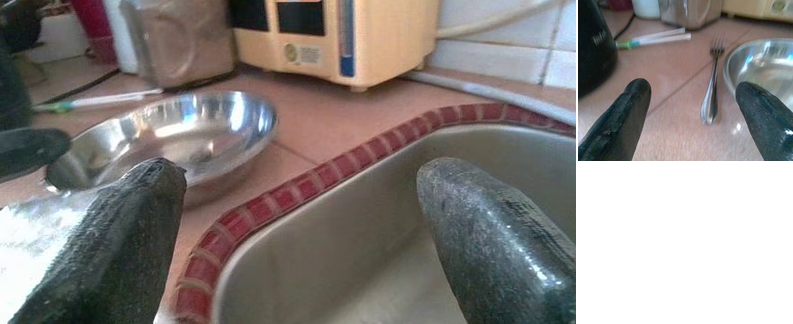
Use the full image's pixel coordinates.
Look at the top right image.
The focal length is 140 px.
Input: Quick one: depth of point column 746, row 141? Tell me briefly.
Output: That's 4.6 inches.
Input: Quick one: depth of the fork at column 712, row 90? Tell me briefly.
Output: That's 6.4 inches.
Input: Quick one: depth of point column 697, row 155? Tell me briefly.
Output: That's 4.4 inches.
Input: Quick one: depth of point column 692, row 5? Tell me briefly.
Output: That's 9.9 inches.
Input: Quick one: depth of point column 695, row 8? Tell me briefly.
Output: That's 10.1 inches.
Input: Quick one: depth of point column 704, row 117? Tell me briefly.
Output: That's 5.4 inches.
